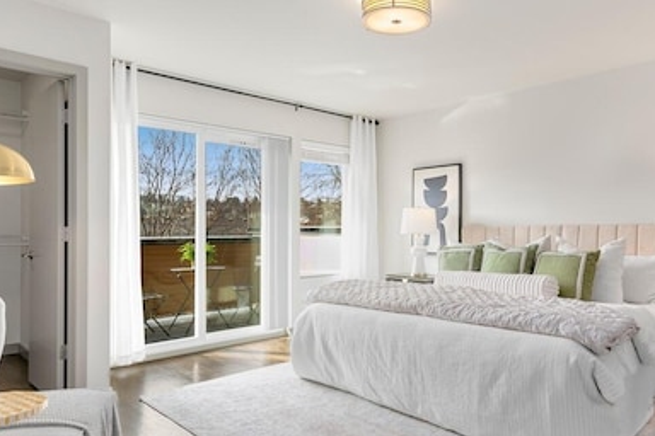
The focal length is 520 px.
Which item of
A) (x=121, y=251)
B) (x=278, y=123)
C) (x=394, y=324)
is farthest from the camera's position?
(x=278, y=123)

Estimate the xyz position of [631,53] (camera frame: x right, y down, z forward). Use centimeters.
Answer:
(238, -129, 383)

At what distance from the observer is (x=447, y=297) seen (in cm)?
320

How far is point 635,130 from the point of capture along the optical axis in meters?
4.07

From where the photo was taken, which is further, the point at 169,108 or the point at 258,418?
the point at 169,108

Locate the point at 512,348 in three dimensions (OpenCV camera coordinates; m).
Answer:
(0.95, 0.67, 2.58)

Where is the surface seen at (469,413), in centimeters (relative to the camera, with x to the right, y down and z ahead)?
(78, 106, 274)

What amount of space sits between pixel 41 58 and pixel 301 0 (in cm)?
167

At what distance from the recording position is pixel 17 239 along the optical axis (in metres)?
5.17

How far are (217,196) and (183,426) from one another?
267 cm

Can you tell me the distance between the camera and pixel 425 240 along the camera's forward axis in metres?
5.86

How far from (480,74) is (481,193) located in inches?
50.5

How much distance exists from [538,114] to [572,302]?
248cm

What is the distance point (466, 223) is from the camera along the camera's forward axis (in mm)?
5430

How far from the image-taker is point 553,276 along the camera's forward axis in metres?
3.56

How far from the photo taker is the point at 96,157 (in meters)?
3.76

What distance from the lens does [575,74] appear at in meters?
4.41

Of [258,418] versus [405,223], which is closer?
[258,418]

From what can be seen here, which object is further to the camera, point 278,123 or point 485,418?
point 278,123

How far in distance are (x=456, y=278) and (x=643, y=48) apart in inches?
89.6

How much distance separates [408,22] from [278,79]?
7.07 ft

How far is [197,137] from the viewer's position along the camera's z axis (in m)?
5.31

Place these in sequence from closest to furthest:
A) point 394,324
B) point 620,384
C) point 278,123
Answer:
point 620,384 → point 394,324 → point 278,123
